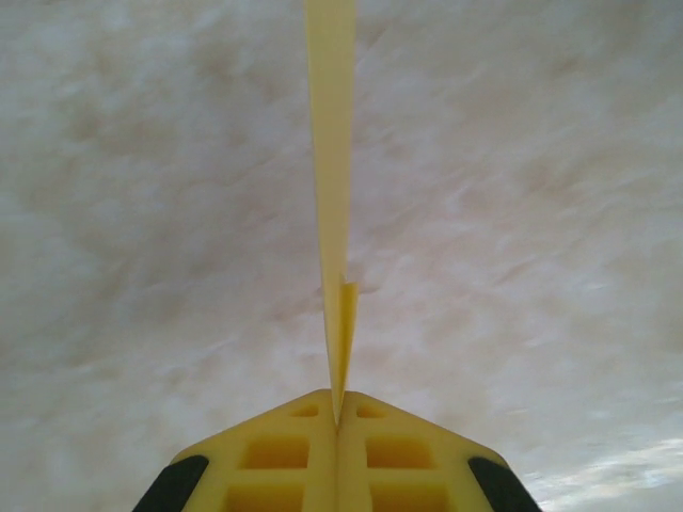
Q: The spot at pixel x=133, y=122: how much farther than the spot at pixel x=650, y=202? Use inches.
A: 3.8 inches.
Q: Which has the larger depth value, the spot at pixel x=531, y=370 or the spot at pixel x=172, y=332?
A: The spot at pixel x=172, y=332.
Q: Tell me the distance from the viewpoint to the spot at pixel x=367, y=226. Use inches.
A: 11.9 inches.
Q: So how far away from us is the spot at pixel x=670, y=230 in this picture? Use inches.
A: 10.2 inches.
Q: How far into the scene is the spot at pixel x=503, y=449, counting from the camera? Use inches.
A: 10.4 inches.
